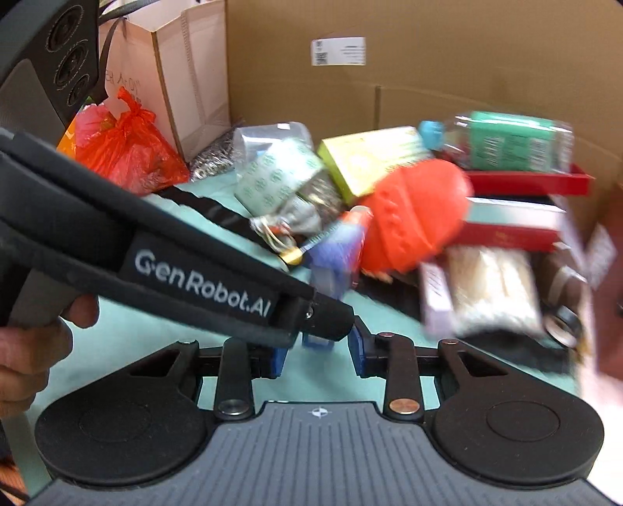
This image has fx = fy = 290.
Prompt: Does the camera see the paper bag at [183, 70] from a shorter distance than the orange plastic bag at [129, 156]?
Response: Yes

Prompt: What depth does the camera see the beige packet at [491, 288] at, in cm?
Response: About 18.2 cm

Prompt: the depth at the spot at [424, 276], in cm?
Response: About 21.1 cm

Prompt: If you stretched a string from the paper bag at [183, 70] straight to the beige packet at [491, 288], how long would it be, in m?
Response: About 0.412 m

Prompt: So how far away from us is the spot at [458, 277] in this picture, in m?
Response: About 0.201 m

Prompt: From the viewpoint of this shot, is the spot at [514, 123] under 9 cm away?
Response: No

